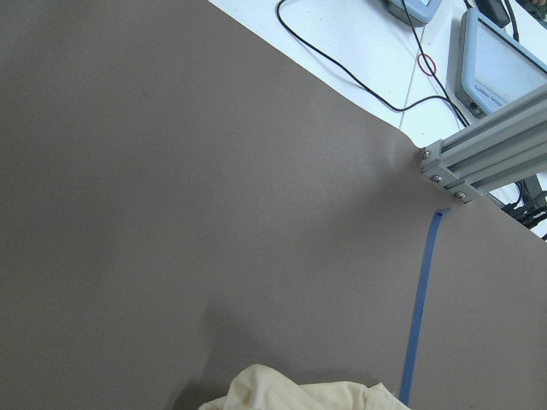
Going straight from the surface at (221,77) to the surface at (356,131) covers 5.3 in.
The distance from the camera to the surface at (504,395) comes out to 14.0 in.
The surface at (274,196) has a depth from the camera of 12.2 in.
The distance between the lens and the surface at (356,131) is 14.7 in.
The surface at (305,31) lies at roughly 21.5 in from the camera.
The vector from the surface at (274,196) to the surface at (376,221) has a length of 4.0 in.
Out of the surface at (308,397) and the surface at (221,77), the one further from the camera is the surface at (221,77).
